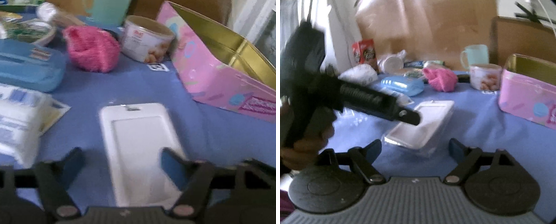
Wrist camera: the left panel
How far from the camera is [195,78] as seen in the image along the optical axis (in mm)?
265

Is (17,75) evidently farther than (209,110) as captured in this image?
No

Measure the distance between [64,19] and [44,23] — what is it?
35mm

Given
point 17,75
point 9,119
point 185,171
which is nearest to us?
point 185,171

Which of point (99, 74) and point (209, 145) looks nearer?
point (209, 145)

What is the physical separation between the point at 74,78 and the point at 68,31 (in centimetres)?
5.6

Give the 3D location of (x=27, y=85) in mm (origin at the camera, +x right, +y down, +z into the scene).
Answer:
(-110, -26, 174)

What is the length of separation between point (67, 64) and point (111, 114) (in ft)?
0.337

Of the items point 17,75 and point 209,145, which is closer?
point 17,75

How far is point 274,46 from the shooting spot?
547 millimetres

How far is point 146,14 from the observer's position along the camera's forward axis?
462mm

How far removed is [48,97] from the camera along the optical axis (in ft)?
0.558

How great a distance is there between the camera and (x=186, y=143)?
0.688 ft

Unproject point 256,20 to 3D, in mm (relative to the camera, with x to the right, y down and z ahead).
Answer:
(449, -334, 584)

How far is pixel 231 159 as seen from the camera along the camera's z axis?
220 millimetres

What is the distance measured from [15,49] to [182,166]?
190 mm

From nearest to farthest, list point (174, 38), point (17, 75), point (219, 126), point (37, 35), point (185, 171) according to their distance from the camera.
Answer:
point (185, 171)
point (17, 75)
point (37, 35)
point (219, 126)
point (174, 38)

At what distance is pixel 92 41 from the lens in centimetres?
21.2

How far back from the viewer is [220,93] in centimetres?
26.6

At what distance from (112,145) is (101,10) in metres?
0.319

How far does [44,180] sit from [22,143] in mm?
66

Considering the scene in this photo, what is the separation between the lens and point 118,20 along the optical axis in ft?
1.295

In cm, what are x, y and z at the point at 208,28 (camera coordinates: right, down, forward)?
(20.2, -23.1, 49.4)
